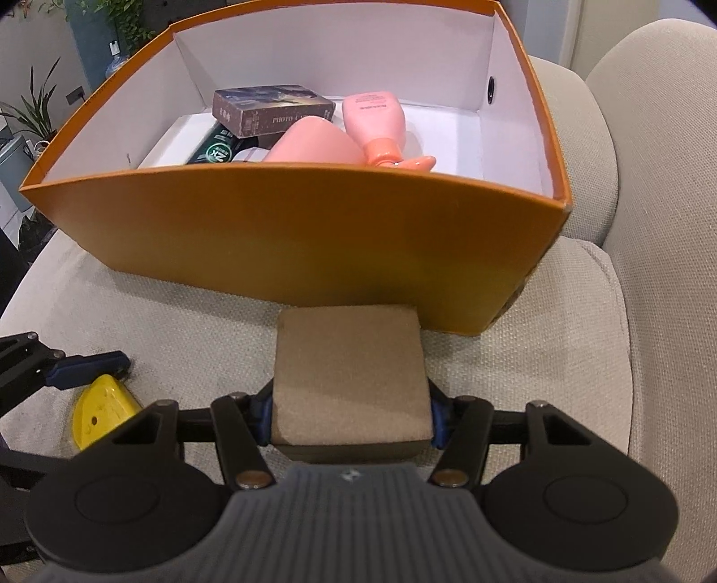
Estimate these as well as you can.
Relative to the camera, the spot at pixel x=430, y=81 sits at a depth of 0.236 m.
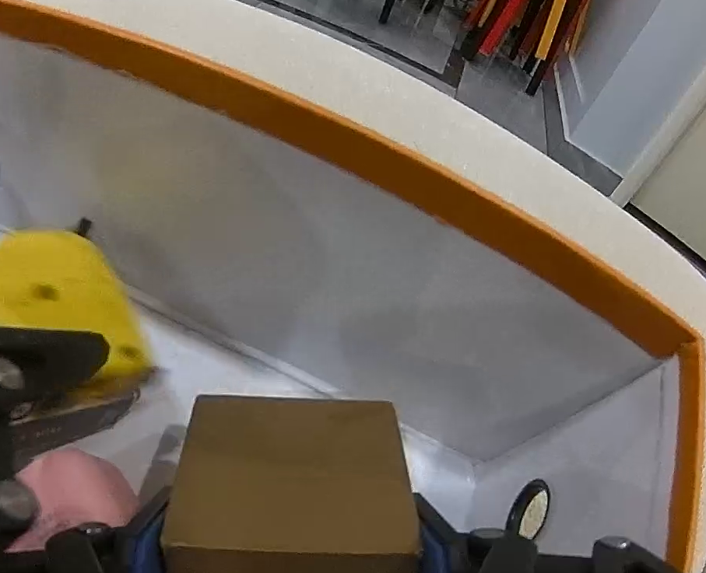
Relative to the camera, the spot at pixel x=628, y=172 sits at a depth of 1.541 m.
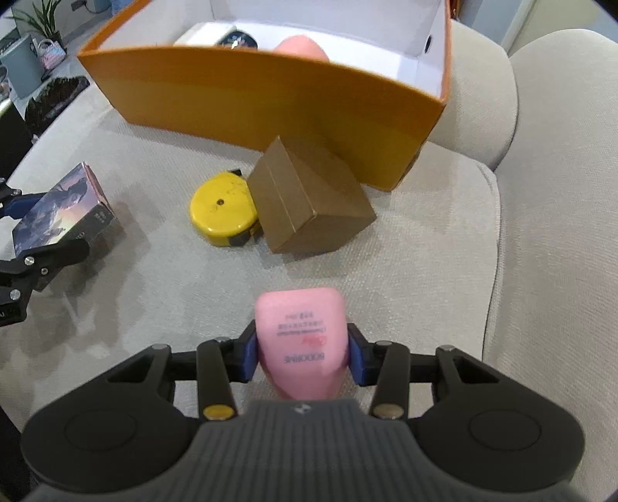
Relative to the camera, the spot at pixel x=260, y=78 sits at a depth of 0.150 m.
